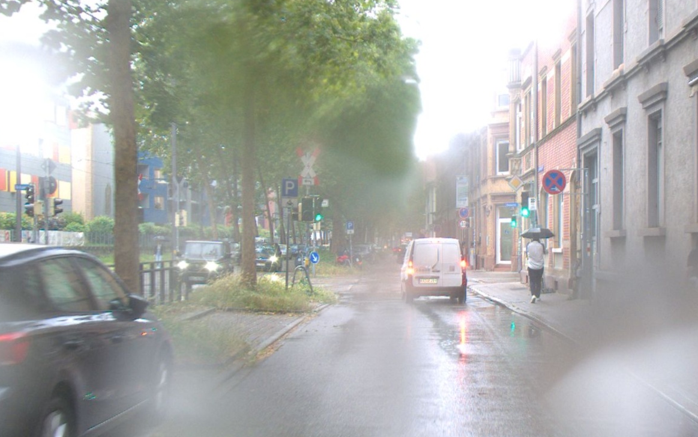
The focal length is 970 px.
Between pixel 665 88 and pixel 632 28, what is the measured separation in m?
3.35

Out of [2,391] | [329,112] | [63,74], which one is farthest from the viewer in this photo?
[329,112]

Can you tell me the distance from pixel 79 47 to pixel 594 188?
1513 cm

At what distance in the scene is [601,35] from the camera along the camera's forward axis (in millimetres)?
23039

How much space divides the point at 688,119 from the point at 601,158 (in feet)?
22.8

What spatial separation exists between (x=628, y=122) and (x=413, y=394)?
1199 centimetres

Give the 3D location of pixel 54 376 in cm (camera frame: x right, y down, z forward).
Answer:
(-155, 80, 528)

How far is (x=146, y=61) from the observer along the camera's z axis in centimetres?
1305

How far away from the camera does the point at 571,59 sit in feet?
89.1

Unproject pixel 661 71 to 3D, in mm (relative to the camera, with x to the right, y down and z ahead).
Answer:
(5766, -2600, 17547)

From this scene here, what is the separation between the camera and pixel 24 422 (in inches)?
209

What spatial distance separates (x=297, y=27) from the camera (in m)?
21.6

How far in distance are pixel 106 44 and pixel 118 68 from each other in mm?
1676

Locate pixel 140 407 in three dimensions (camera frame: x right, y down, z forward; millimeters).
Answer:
(-1599, 1385, 7626)

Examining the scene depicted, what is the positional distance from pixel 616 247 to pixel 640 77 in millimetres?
3930

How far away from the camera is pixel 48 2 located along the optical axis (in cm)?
1300

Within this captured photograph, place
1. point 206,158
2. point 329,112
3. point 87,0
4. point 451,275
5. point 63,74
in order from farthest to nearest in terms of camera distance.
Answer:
point 206,158
point 329,112
point 451,275
point 63,74
point 87,0

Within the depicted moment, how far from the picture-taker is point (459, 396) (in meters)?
10.0

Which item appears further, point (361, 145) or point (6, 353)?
point (361, 145)

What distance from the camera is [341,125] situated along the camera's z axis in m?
57.1

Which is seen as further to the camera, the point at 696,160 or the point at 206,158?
the point at 206,158

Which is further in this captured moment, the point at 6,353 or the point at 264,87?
the point at 264,87

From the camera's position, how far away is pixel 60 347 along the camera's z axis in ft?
18.5
